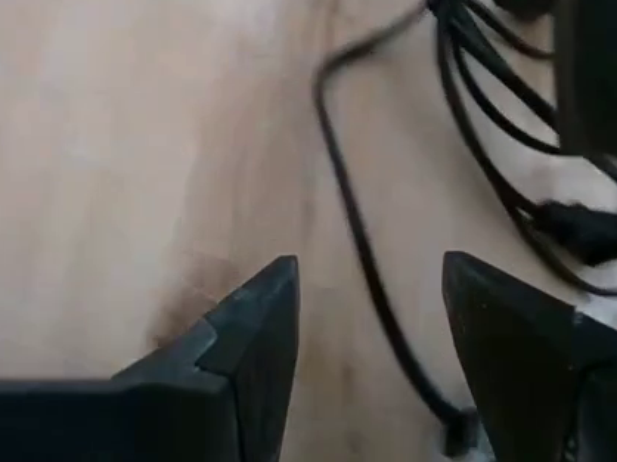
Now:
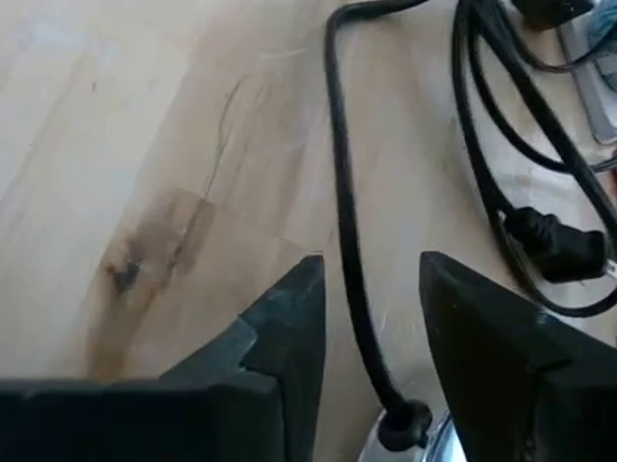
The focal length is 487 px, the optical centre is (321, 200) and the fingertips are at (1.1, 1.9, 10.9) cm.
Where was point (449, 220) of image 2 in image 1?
[470, 229]
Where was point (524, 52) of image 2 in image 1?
[519, 45]
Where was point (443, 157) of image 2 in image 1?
[455, 171]
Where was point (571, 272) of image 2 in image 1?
[608, 255]
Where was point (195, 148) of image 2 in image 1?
[214, 219]
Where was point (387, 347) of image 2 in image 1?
[427, 356]
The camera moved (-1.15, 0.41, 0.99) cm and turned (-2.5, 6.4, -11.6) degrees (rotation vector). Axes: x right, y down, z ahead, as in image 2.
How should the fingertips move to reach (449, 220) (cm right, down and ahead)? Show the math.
Match in image 1: (470, 229)
Lens distortion: small
Corrected for the turn = (470, 229) rotated by (2.5, -6.4, 11.6) degrees = (406, 230)
Disparity in x = 406 - 449 = -43 px
Pixels from centre = 406 - 321 = 85 px
Depth = (focal length * move right - pixels from centre * move ahead) / disparity = (487 * (-1.15) - 85 * 0.99) / (-43) = (-560.05 - 84.15) / (-43) = -644.2 / (-43) = 15.0 cm
Right of the camera = (x - centre x) * depth / focal length = (449 - 321) * 15.0 / 487 = 3.9 cm
Down from the camera = (y - centre y) * depth / focal length = (220 - 200) * 15.0 / 487 = 0.6 cm
From the fingertips = (right, down, depth) - fingertips = (3.9, 0.6, 15.0) - (1.1, 1.9, 10.9) = (2.8, -1.3, 4.1) cm
Between the fingers? no
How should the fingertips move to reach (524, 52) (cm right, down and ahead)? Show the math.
Match in image 1: (519, 45)
Lens distortion: small
Corrected for the turn = (519, 45) rotated by (2.5, -6.4, 11.6) degrees = (489, 65)
Disparity in x = 489 - 524 = -35 px
Pixels from centre = 489 - 321 = 168 px
Depth = (focal length * move right - pixels from centre * move ahead) / disparity = (487 * (-1.15) - 168 * 0.99) / (-35) = (-560.05 - 166.32) / (-35) = -726.37 / (-35) = 20.8 cm
Right of the camera = (x - centre x) * depth / focal length = (524 - 321) * 20.8 / 487 = 8.7 cm
Down from the camera = (y - centre y) * depth / focal length = (52 - 200) * 20.8 / 487 = -6.3 cm
From the fingertips = (right, down, depth) - fingertips = (8.7, -6.3, 20.8) - (1.1, 1.9, 10.9) = (7.6, -8.2, 9.9) cm
Between the fingers? no
